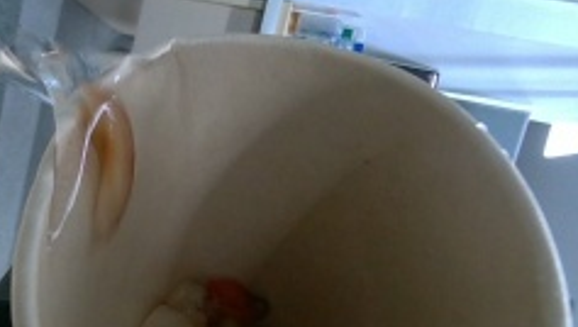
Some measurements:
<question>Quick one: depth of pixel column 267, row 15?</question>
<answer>Looks like 1460 mm.</answer>
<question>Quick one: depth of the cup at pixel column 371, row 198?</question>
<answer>Looks like 111 mm.</answer>
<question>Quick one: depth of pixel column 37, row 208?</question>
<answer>Looks like 68 mm.</answer>
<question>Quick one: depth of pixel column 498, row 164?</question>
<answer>Looks like 87 mm.</answer>
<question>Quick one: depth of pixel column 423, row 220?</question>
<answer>Looks like 98 mm.</answer>
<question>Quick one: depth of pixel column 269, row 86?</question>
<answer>Looks like 103 mm.</answer>
